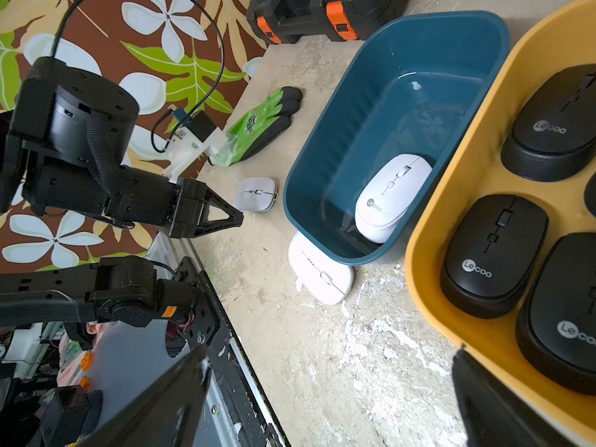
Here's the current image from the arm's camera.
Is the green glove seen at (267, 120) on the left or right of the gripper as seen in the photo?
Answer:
I'd say left.
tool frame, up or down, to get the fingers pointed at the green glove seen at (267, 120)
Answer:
In the gripper's frame, the vertical direction toward the green glove seen at (267, 120) is up.
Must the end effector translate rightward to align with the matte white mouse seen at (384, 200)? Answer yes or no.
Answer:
yes
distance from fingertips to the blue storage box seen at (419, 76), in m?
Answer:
roughly 0.328 m
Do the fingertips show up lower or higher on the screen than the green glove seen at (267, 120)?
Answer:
The fingertips are lower in the image.
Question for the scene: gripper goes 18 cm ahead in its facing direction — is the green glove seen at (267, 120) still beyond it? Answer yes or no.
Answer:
yes
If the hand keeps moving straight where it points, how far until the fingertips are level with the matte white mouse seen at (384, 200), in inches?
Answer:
The matte white mouse seen at (384, 200) is 7.1 in ahead.
